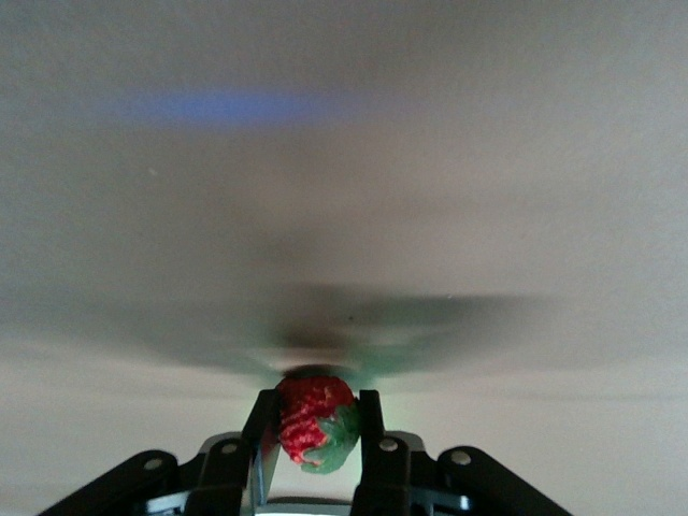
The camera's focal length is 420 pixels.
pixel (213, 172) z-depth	8.2 centimeters
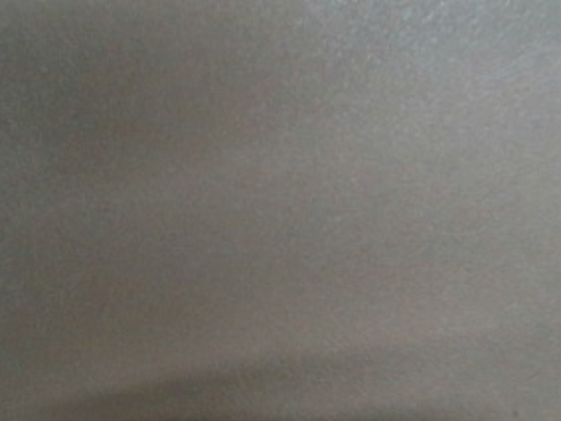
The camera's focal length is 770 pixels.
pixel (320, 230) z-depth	14.7 centimeters
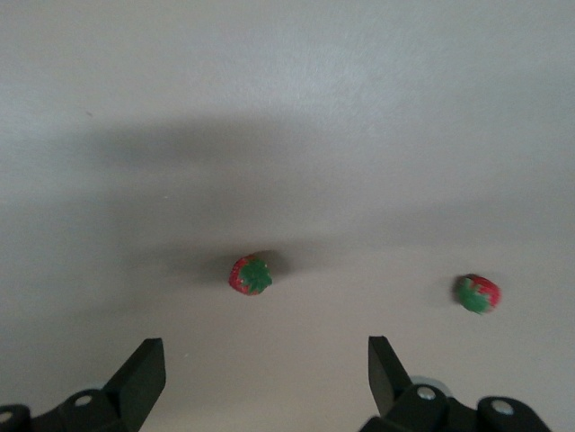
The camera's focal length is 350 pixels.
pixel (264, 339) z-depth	31.5 centimeters
